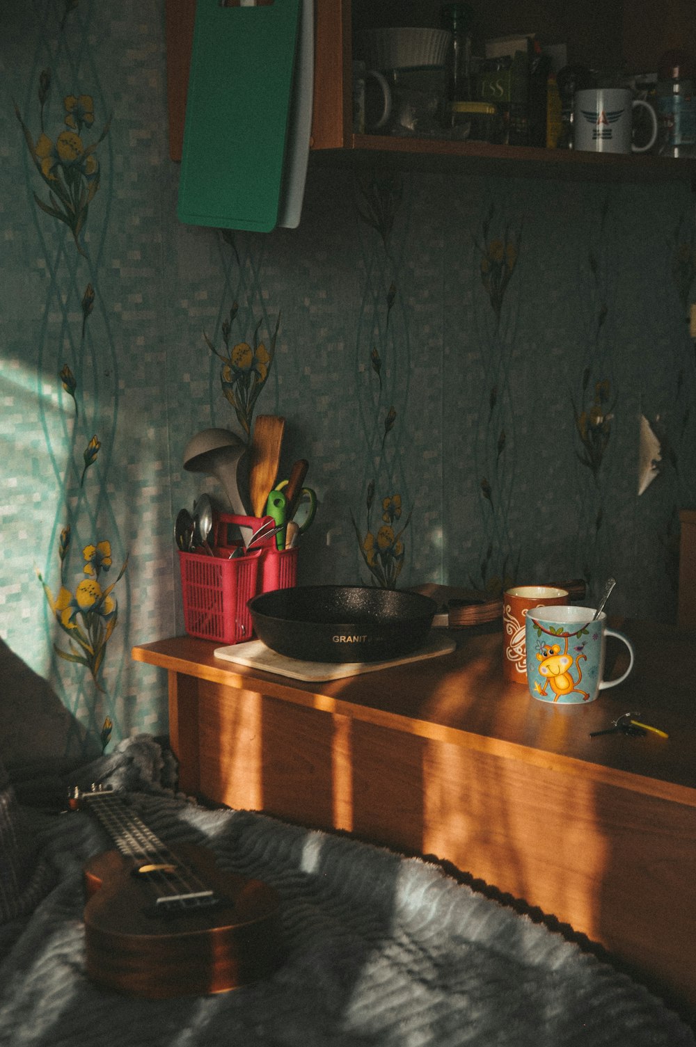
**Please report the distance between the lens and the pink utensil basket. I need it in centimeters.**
225 centimetres

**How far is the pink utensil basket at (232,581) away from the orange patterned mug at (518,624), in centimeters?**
38 centimetres

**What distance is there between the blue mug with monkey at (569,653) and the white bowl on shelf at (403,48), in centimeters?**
82 centimetres

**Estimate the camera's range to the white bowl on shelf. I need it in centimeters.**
226 centimetres

